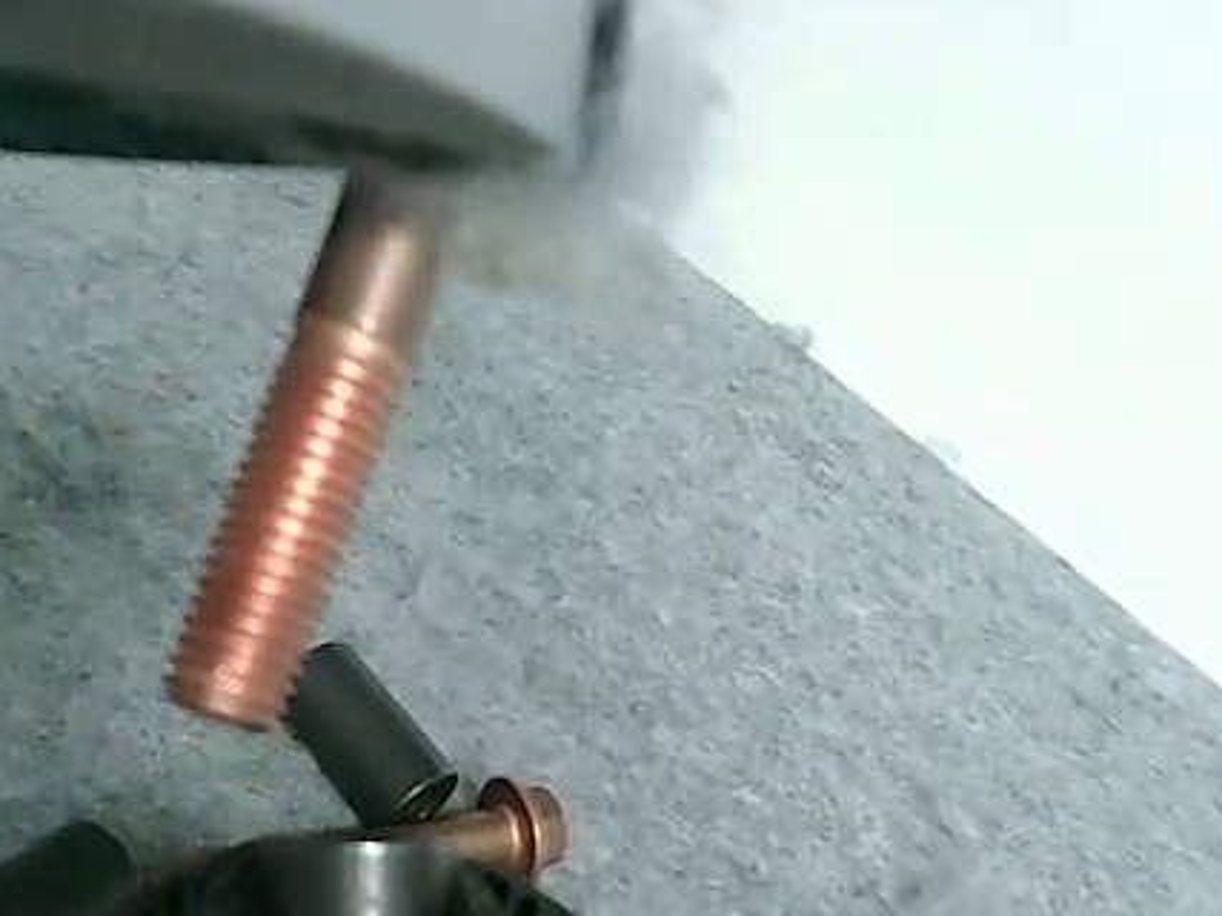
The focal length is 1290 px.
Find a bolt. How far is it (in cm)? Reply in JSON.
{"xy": [510, 822], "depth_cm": 22.5}
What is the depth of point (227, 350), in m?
0.316
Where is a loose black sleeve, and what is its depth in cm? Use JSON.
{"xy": [367, 737], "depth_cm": 22.5}
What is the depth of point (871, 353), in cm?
44.3
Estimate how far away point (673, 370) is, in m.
0.404
